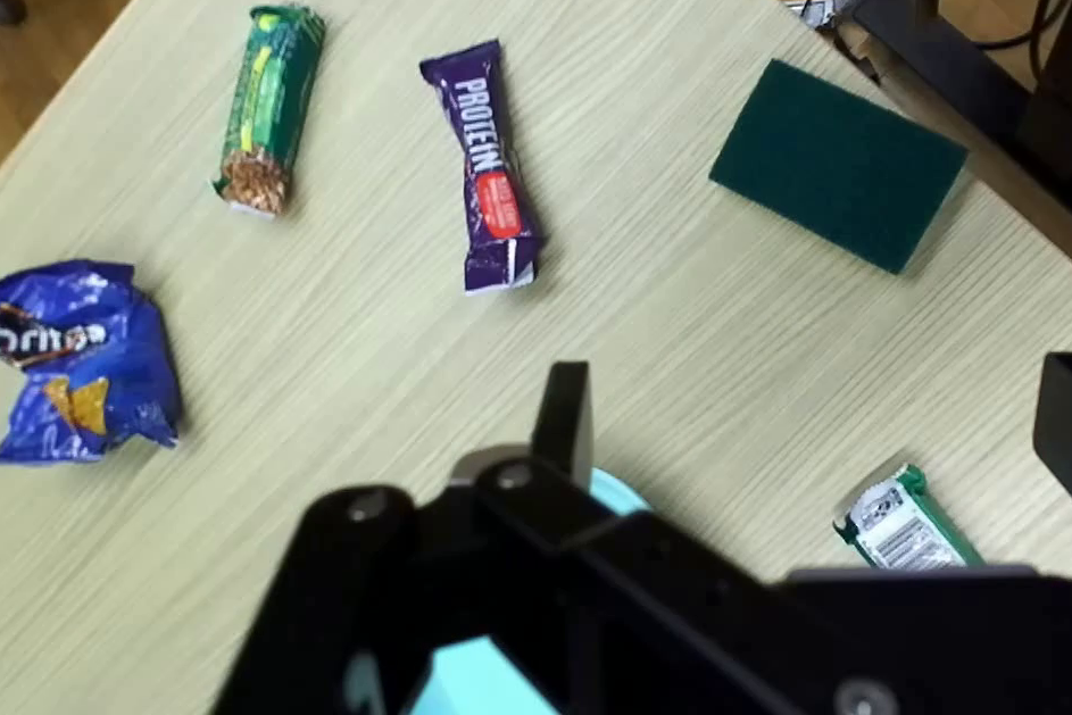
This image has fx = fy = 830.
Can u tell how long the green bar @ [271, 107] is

About 5.1 inches

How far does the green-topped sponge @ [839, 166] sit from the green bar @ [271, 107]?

About 13.6 inches

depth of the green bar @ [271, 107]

About 20.0 inches

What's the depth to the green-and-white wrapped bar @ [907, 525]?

About 15.0 inches

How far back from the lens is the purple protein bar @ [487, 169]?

About 17.8 inches

